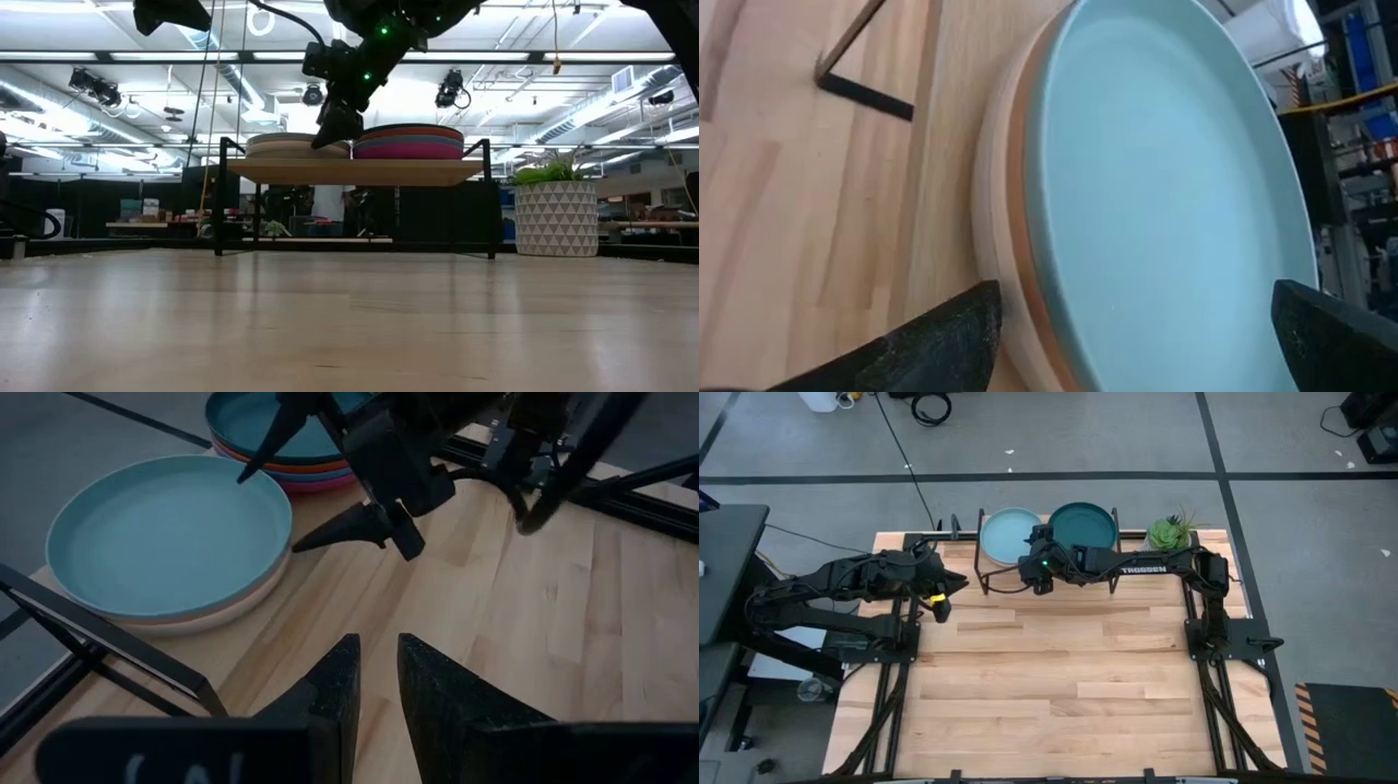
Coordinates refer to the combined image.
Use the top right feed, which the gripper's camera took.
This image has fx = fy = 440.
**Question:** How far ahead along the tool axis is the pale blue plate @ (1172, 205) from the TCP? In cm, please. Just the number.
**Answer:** 8.4

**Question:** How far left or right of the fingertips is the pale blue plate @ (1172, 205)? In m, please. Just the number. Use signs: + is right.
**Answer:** 0.020

